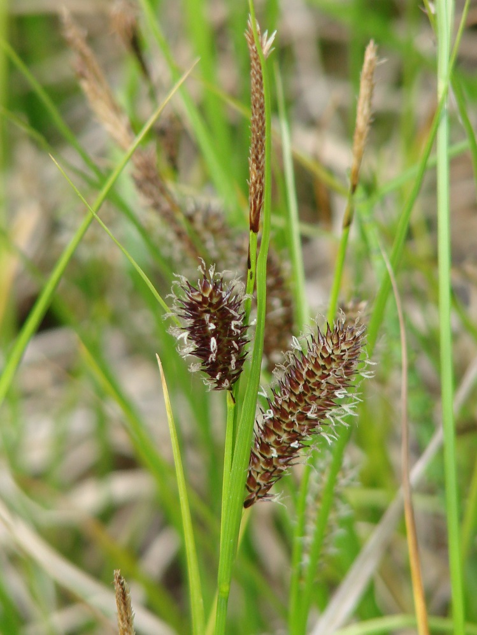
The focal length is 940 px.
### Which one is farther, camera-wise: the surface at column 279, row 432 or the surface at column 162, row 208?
the surface at column 162, row 208

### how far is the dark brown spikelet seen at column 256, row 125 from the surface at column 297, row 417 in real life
0.036 meters

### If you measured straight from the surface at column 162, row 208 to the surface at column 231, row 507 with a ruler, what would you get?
0.065 meters

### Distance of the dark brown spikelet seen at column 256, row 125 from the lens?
0.112 meters

